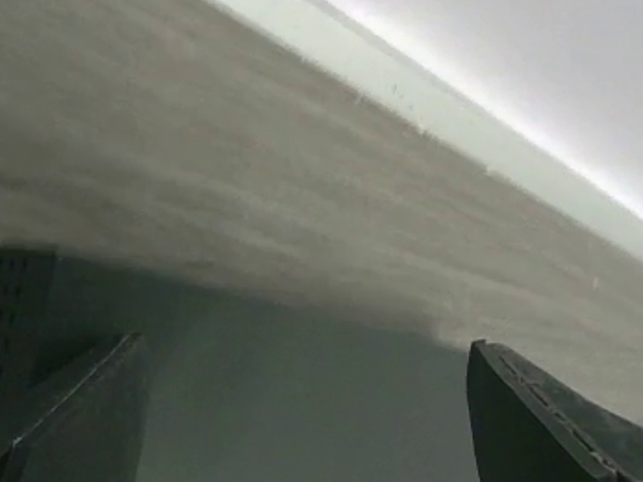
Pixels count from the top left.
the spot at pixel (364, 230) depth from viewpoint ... 237 mm
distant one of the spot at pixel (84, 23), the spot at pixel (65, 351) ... the spot at pixel (84, 23)
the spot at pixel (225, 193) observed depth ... 198 mm
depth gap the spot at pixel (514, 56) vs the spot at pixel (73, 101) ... 80 mm
